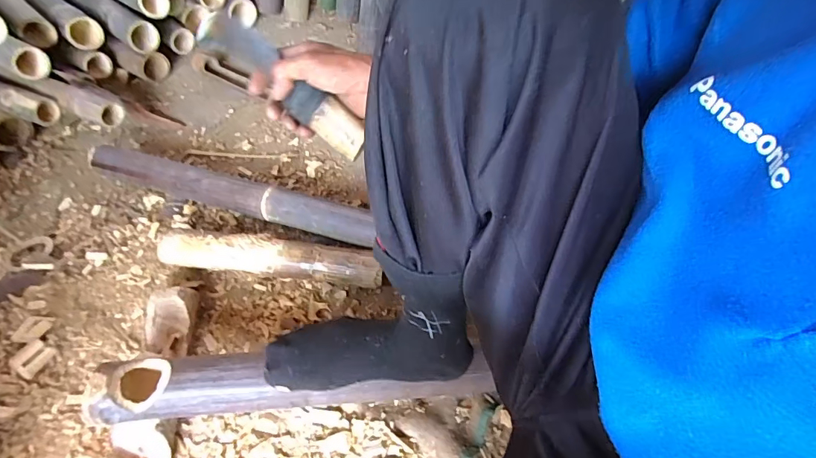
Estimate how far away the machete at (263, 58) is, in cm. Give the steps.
Edges: (202, 20), (363, 142)
Real size ≈ 22.5 cm
Size in the image = √((363 − 202)² + (142 − 20)²) = 202 px
Focal length ≈ 430 px
Distance = focal length × real size / size in the image = 430 × 22.5 / 202 = 47.9 cm
